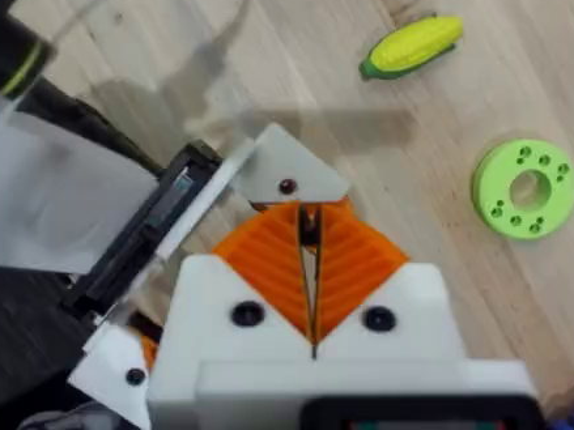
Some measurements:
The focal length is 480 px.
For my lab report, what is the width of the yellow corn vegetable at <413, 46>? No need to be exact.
3 cm
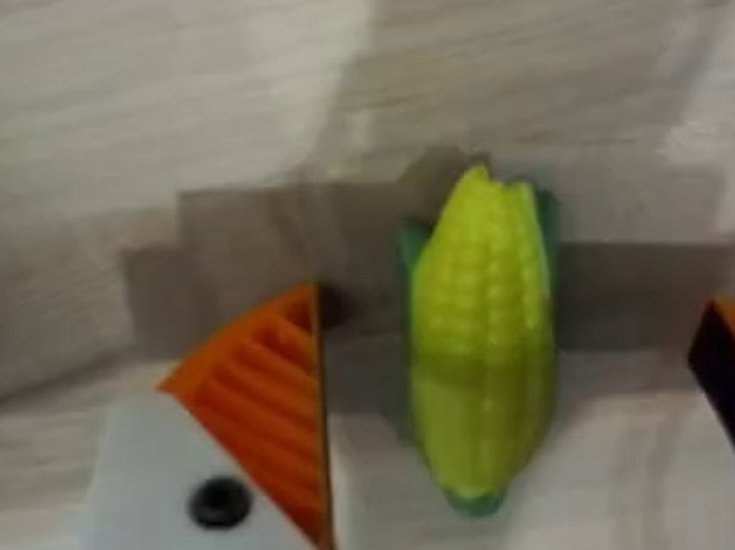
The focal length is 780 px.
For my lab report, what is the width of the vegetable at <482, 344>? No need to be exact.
3 cm
